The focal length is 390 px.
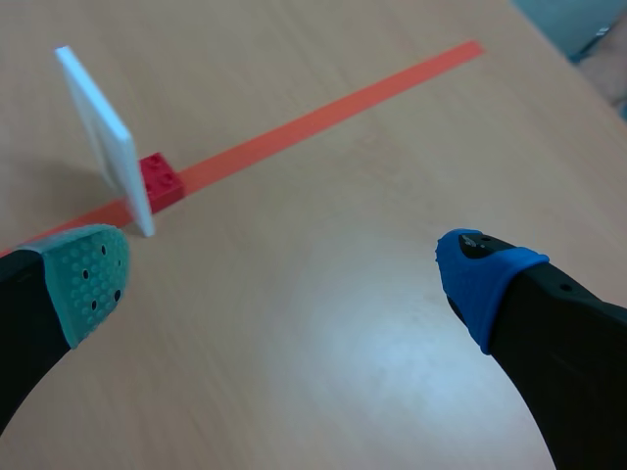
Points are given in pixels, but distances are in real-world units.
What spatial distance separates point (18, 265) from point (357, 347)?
22.0 centimetres

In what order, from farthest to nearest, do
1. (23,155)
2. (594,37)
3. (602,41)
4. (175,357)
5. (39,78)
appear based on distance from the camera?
(594,37) > (602,41) > (39,78) > (23,155) > (175,357)

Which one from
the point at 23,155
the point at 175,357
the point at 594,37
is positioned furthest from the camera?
the point at 594,37

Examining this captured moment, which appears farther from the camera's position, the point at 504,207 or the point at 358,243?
the point at 504,207

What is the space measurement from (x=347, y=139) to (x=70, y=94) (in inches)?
8.58

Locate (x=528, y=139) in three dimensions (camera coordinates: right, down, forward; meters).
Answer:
(0.203, -0.091, 0.369)

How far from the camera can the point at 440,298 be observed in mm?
291

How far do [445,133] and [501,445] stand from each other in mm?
253

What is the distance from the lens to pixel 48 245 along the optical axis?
86 millimetres

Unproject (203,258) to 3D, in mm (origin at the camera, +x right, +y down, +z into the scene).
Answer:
(-81, 17, 266)

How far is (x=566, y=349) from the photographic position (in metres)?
0.071

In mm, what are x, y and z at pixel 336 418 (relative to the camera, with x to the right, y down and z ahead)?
(11, 121, 247)

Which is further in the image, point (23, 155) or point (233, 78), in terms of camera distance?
point (233, 78)

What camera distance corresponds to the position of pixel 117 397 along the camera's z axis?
0.747 feet

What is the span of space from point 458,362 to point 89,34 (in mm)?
388

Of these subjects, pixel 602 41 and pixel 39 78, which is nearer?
pixel 39 78

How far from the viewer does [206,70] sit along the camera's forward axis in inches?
12.56

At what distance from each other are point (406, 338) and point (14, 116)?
32.6 centimetres

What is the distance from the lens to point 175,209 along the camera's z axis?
27.3 cm

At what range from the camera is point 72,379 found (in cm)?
22.6

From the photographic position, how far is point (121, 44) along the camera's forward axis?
1.025ft

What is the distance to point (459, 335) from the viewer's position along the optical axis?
28.4 cm

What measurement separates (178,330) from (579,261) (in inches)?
13.01
